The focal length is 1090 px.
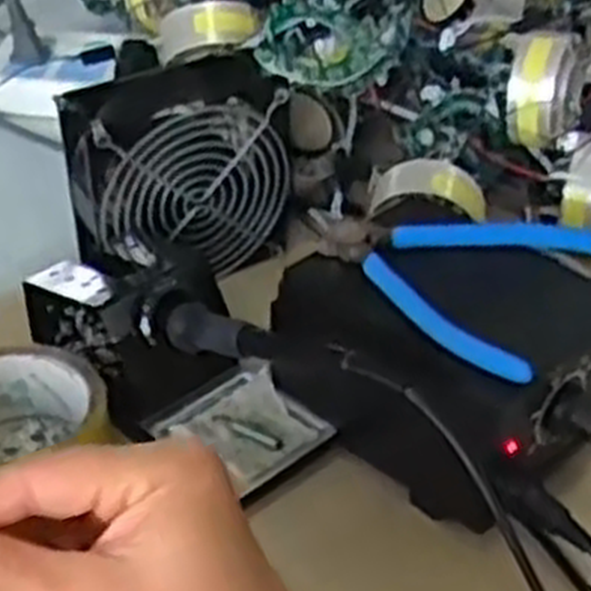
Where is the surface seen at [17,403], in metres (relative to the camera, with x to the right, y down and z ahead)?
(-0.142, 0.056, 0.558)

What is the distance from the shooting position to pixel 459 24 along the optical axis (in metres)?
0.67

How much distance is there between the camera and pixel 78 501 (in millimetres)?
343

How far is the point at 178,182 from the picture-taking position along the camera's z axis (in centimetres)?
60.7

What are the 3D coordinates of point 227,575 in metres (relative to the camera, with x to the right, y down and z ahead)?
(-0.021, 0.088, 0.333)

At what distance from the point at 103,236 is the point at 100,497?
267 mm

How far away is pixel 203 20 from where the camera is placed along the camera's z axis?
0.74 metres

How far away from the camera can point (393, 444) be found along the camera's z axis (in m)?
0.52

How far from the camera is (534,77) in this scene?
652 mm

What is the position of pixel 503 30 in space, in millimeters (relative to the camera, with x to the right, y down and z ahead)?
(126, -157, 683)

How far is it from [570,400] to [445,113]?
0.28m

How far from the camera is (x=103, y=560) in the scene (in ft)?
1.07

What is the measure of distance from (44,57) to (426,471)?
0.47 metres

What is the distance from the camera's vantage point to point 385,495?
519mm

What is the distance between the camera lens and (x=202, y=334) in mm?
520
